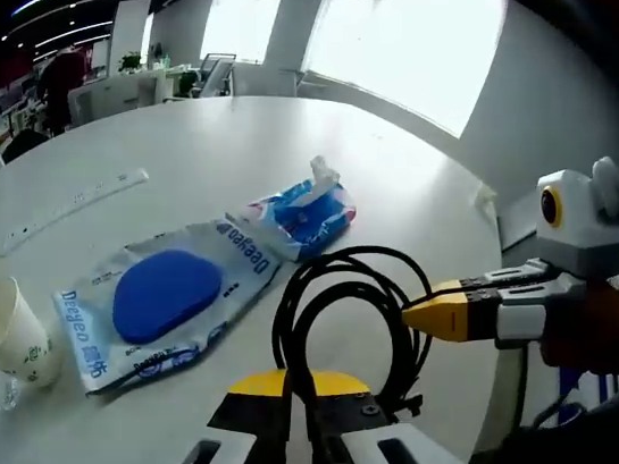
**Question:** Tell me how far into the scene the white round table at (x=242, y=138) sits, measured from the camera. I need it in cm. A rough figure will do. Just the number.
**Answer:** 46

**Question:** Compute the norm of the vector from the blue-and-white pouch at (x=174, y=297) to the white round table at (x=242, y=138). I need it in cm. A rough figure will do. Just the number.
**Answer:** 38

**Question:** From the blue tissue pack at (x=304, y=212), how far is pixel (x=191, y=118), in cm? A rough figure will do. Just the number.
**Answer:** 48

